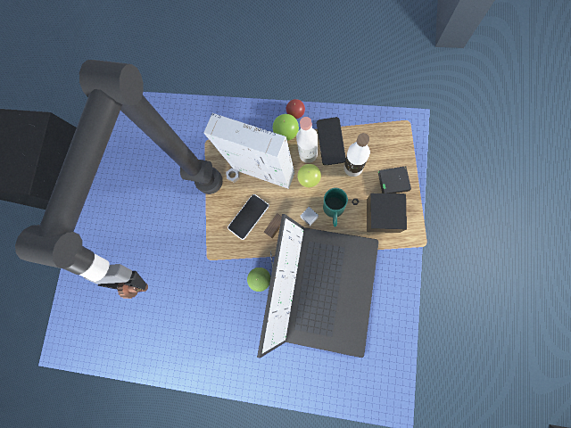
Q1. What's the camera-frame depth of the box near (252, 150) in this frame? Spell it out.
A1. seventy-seven centimetres

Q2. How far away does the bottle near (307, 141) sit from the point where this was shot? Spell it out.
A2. eighty-nine centimetres

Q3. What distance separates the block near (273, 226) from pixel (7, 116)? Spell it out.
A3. one hundred thirty-six centimetres

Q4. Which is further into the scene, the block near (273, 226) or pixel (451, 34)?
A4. pixel (451, 34)

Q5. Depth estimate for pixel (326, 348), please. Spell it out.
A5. ninety-three centimetres

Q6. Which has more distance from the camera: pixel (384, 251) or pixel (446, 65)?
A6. pixel (446, 65)

